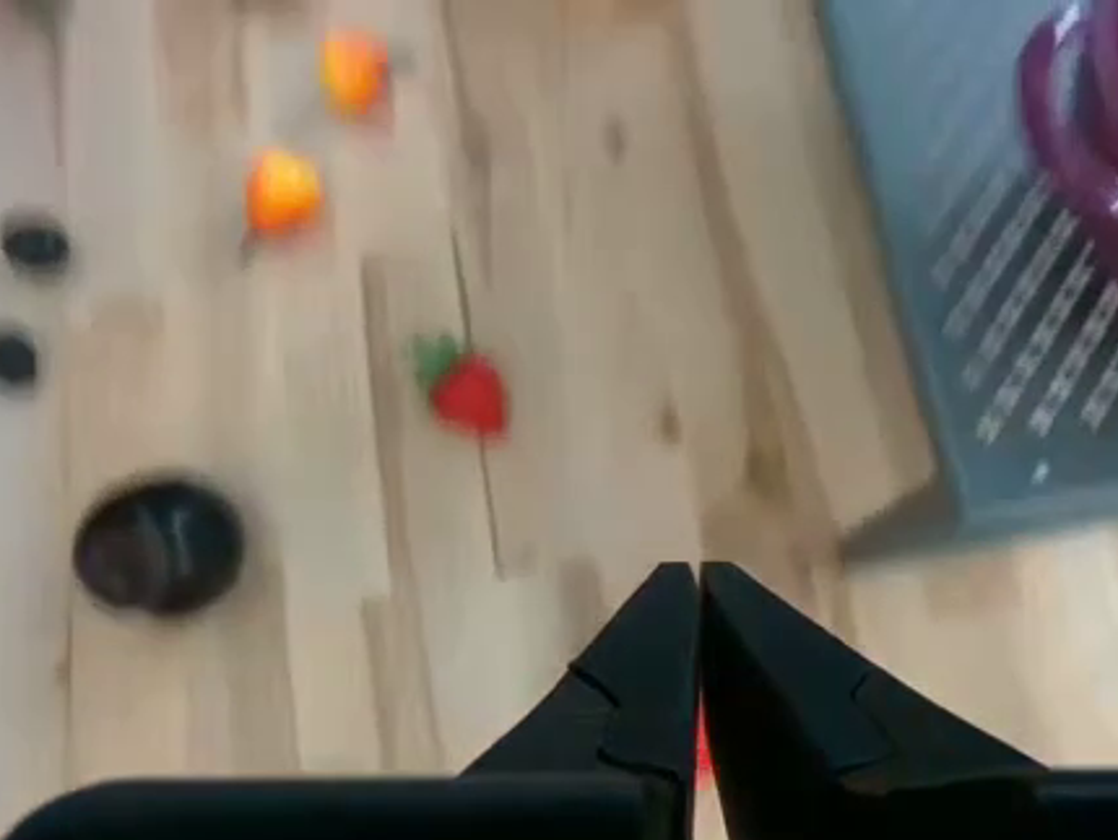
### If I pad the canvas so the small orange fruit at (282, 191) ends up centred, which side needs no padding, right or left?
right

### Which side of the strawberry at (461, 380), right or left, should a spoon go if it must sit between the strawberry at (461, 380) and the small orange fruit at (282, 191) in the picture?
left

